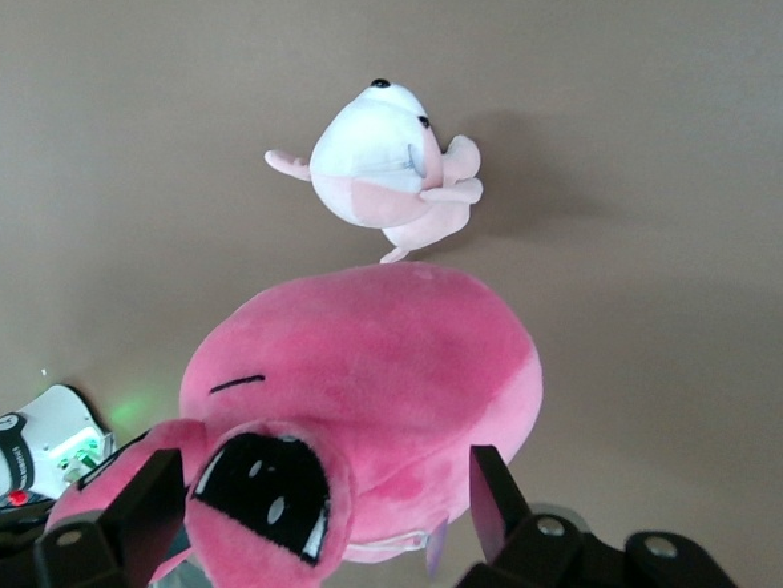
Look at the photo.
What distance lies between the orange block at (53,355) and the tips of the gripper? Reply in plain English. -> I don't see an orange block.
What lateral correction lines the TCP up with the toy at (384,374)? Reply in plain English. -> The side-to-side move that centers the gripper on the toy at (384,374) is 2.0cm to the right.
